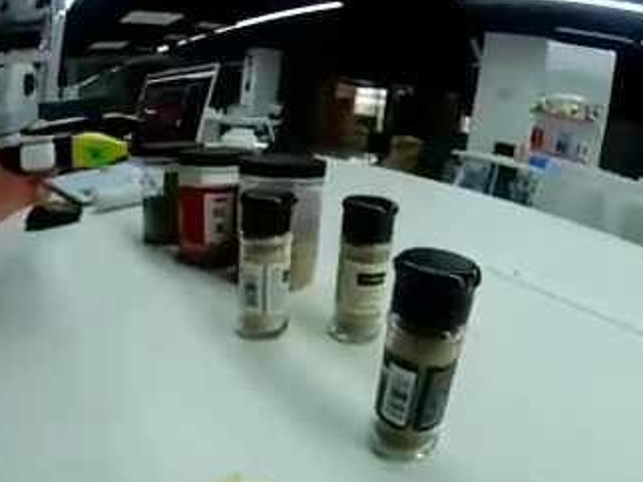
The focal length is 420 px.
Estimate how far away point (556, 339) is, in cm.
37.5
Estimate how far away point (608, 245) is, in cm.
80.6
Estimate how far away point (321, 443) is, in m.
0.224
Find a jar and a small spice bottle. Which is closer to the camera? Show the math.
Jar: at (265, 210), depth ≈ 27.3 cm
Small spice bottle: at (434, 289), depth ≈ 17.8 cm
Comparison: 17.8 < 27.3
Answer: small spice bottle
